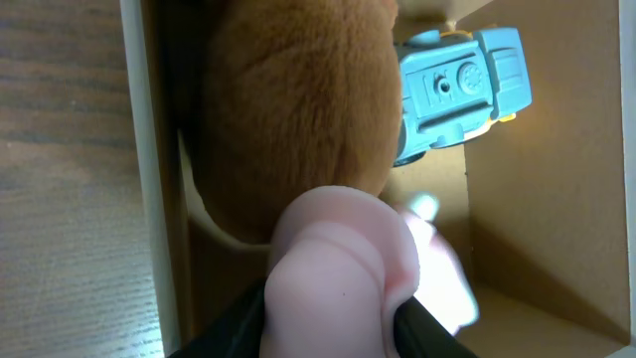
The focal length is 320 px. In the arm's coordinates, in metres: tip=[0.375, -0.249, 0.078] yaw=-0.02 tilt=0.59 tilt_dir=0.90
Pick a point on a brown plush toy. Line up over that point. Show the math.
Brown plush toy: pixel (296, 132)
Spot straight below the gripper: (316, 293)
Error right in the image ≈ -0.006 m
Error up in the image ≈ 0.047 m
Image right, in the arm's axes = (cos(yaw), sin(yaw)) = (cos(-0.02), sin(-0.02)) = (1.000, -0.020)
Image up, in the arm's axes = (-sin(yaw), cos(yaw)) = (0.020, 1.000)
Move = error right × image right + error up × image up = -0.006 × (1.000, -0.020) + 0.047 × (0.020, 1.000) = (-0.005, 0.047) m
New position = tip + move = (0.375, -0.249) + (-0.005, 0.047) = (0.370, -0.202) m
Length of the move = √((-0.005)² + 0.047²) = 0.047 m
Lined up to begin with (within 0.02 m)? 0.047 ≥ 0.02, so no
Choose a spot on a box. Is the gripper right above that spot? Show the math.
Box: pixel (533, 187)
Spot straight below the gripper: (316, 293)
Error right in the image ≈ 0.138 m
Error up in the image ≈ 0.030 m
Image right, in the arm's axes = (cos(yaw), sin(yaw)) = (cos(-0.02), sin(-0.02)) = (1.000, -0.020)
Image up, in the arm's axes = (-sin(yaw), cos(yaw)) = (0.020, 1.000)
Move = error right × image right + error up × image up = 0.138 × (1.000, -0.020) + 0.030 × (0.020, 1.000) = (0.139, 0.027) m
New position = tip + move = (0.375, -0.249) + (0.139, 0.027) = (0.514, -0.222) m
Length of the move = √(0.139² + 0.027²) = 0.142 m
Lined up (within 0.02 m)? 0.142 ≥ 0.02, so no
